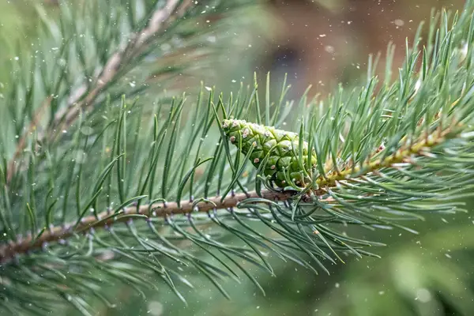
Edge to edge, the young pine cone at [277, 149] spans 17mm.
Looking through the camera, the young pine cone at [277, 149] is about 317mm away.
